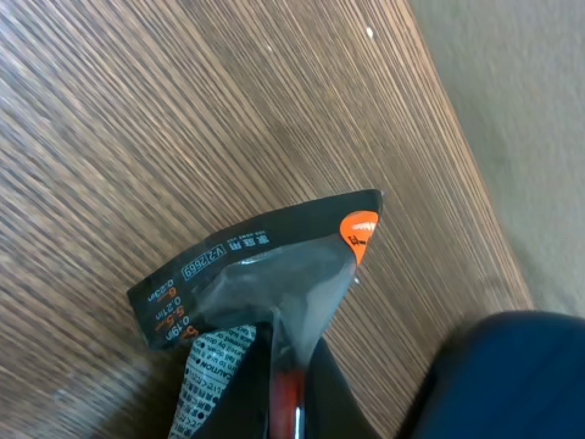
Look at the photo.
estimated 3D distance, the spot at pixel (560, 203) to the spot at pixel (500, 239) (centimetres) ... 3.8
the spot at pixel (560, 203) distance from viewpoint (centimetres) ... 22.4
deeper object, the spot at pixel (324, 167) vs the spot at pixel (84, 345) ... spot at pixel (324, 167)
